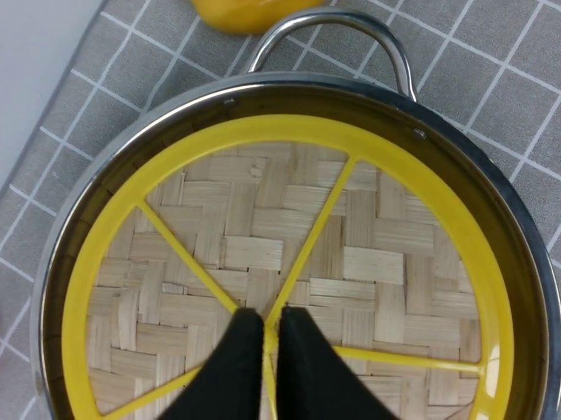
How far is the point at (41, 90) from where the picture was taken? Measure in centimetres.
Answer: Around 34.7 centimetres
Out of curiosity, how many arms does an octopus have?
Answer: An octopus has eight arms.
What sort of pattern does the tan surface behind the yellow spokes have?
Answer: It has a woven pattern of flat, pale strips crossing over and under each other.
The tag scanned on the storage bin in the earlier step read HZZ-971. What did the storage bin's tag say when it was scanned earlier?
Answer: HZZ-971
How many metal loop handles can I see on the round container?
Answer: Just one
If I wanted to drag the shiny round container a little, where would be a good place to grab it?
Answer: By its metal loop handle
how far away is the spot at (290, 245) from the camera in this shot
Measure in centimetres.
Answer: Around 25.1 centimetres
